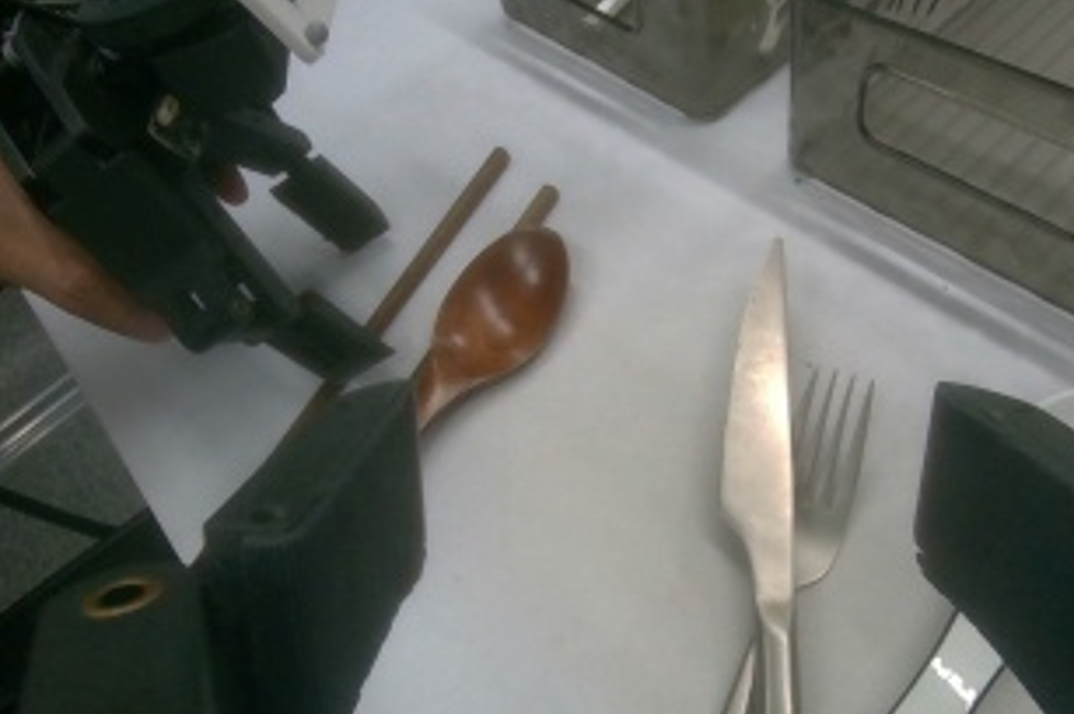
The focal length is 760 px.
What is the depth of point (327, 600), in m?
0.07
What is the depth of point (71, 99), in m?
0.19
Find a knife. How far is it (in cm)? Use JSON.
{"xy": [757, 418], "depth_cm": 22.8}
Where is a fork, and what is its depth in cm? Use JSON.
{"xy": [827, 467], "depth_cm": 23.3}
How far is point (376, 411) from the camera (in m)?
0.09
